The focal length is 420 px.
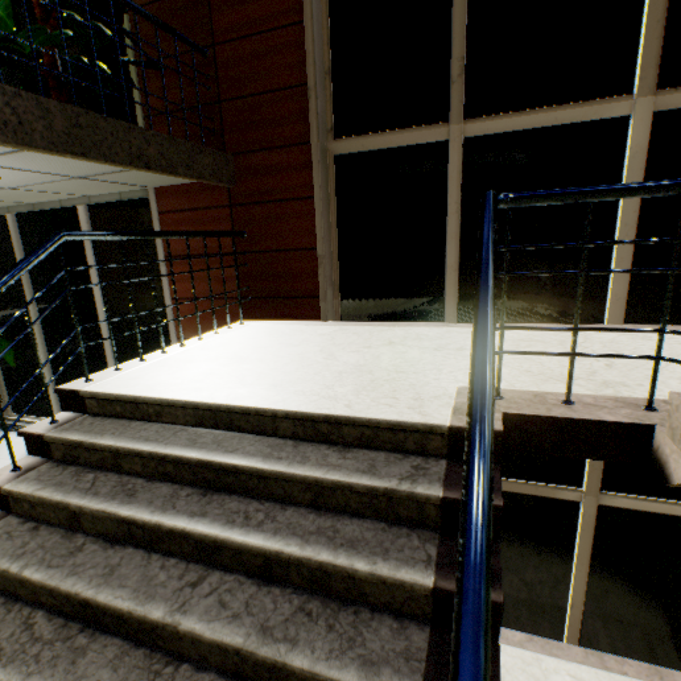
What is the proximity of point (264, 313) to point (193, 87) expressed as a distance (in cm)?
243

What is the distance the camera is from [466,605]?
0.75 meters

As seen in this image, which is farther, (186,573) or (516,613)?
(516,613)

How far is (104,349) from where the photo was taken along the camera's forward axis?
590 cm

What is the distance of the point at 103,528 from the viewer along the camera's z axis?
1.97 m

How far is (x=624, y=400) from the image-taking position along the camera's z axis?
2122 millimetres

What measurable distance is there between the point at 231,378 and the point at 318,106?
113 inches

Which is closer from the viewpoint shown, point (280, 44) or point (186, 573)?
point (186, 573)

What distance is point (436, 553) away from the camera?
1602 millimetres

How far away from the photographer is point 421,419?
6.51 ft

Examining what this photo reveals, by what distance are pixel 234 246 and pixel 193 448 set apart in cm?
282

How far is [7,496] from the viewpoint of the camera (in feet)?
7.11

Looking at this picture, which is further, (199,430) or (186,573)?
(199,430)

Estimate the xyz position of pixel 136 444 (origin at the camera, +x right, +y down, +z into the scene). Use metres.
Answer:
(-1.11, 0.56, 2.20)

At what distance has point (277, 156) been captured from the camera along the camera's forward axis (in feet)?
14.2

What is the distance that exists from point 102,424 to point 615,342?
356 cm

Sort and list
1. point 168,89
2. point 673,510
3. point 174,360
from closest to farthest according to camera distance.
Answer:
point 174,360
point 673,510
point 168,89

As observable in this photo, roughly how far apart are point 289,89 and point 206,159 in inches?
41.2

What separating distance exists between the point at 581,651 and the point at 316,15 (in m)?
6.86

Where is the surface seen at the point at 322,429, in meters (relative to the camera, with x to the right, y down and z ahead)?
(-0.10, 0.46, 2.13)

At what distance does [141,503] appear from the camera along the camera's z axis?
6.42 ft

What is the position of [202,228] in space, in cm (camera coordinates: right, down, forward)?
(-158, -126, 478)

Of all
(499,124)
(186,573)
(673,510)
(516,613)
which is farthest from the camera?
(516,613)
